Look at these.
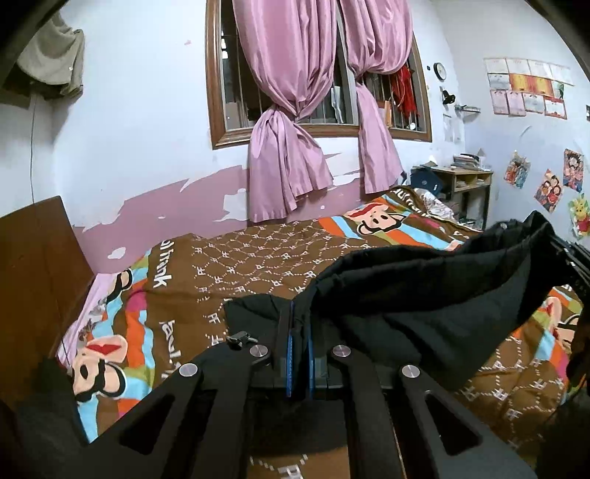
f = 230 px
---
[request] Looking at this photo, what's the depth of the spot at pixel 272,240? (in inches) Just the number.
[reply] 38.1
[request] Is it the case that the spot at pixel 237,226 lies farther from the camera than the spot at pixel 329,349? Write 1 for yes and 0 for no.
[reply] 1
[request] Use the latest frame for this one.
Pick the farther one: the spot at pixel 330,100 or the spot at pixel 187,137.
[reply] spot at pixel 330,100
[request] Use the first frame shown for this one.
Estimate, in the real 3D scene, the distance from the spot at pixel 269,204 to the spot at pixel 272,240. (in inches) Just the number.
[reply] 9.5
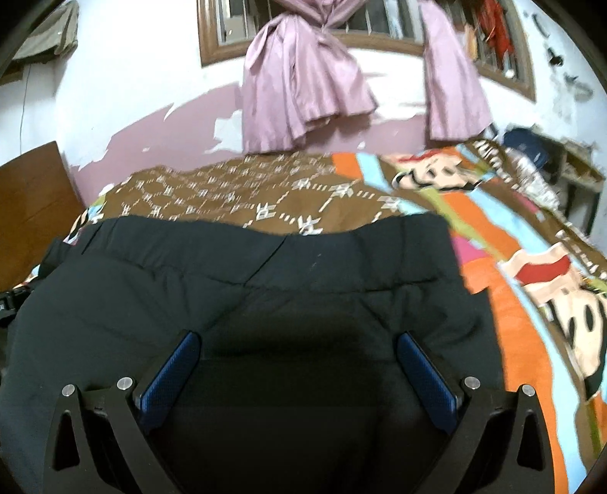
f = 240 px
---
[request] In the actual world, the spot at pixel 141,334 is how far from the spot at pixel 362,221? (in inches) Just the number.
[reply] 9.2
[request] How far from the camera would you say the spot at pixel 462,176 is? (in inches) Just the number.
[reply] 23.2
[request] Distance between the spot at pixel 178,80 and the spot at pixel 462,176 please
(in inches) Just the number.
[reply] 41.9
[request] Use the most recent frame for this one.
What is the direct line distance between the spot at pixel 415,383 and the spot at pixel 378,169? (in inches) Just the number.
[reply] 24.9
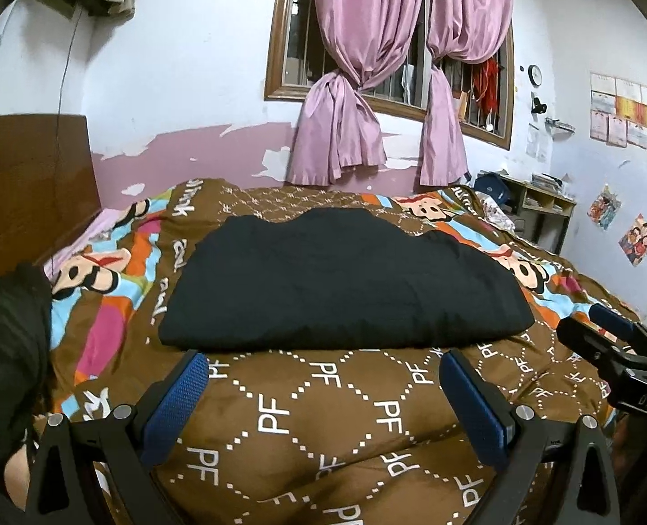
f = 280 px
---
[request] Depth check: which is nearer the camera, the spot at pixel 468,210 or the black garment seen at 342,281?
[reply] black garment seen at 342,281
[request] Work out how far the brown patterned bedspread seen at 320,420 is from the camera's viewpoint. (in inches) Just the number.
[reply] 8.0
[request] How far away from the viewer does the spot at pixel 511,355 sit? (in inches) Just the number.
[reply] 13.0
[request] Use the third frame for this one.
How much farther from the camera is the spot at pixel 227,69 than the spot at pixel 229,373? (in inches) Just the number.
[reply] 28.9
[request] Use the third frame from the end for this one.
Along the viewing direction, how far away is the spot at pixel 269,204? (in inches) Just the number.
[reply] 44.1
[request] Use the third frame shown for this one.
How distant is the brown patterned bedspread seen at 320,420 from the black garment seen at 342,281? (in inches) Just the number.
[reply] 5.4
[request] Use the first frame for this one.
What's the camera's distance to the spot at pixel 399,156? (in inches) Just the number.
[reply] 57.2
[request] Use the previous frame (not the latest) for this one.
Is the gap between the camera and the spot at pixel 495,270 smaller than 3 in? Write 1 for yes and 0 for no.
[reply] 0
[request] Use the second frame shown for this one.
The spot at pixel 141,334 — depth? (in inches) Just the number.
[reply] 4.9
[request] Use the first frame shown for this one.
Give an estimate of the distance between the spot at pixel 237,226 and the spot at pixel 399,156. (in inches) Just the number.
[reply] 49.0
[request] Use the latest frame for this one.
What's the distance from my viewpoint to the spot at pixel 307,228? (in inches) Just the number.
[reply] 14.8
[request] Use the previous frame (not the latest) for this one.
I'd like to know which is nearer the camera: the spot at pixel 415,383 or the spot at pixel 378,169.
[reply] spot at pixel 415,383
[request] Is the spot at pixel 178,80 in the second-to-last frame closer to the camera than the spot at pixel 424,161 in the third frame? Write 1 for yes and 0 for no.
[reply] 1
